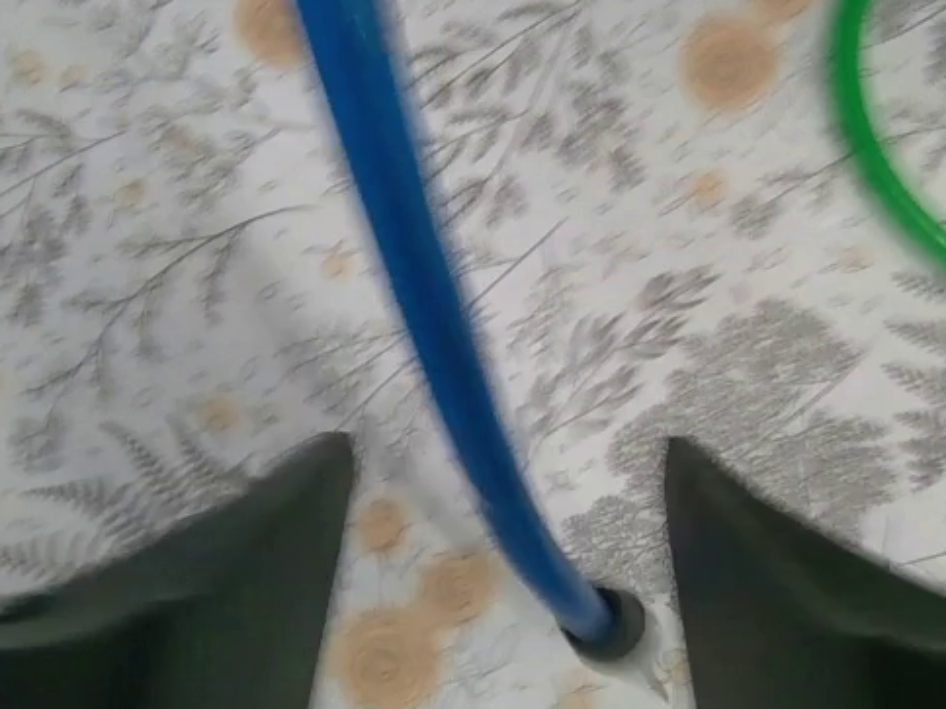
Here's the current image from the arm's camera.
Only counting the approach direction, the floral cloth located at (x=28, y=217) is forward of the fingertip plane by seven inches.
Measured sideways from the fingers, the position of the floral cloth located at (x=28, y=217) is eight inches left.
